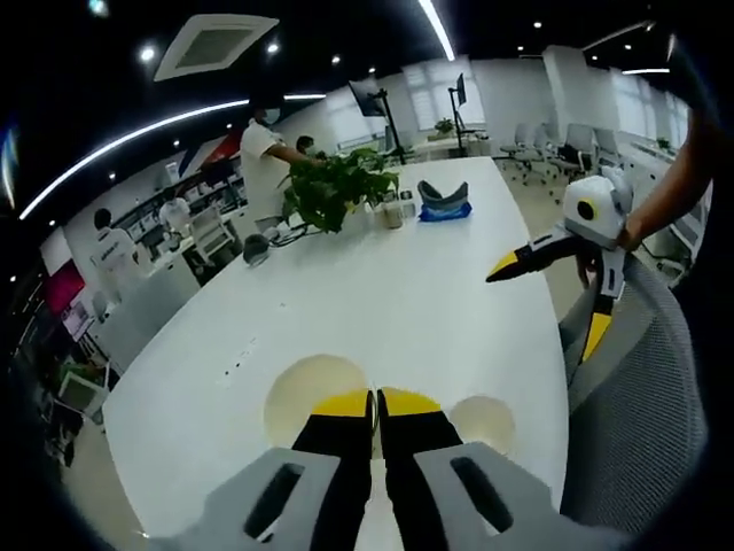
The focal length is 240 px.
the potted plant at x=333, y=189 distance to camera: 2.2 feet
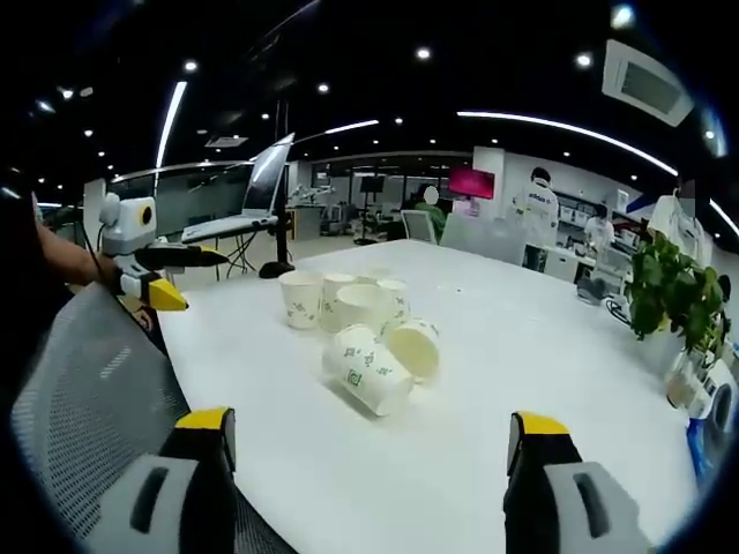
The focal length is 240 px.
the upright cups at x=341, y=300 distance to camera: 1.0 feet
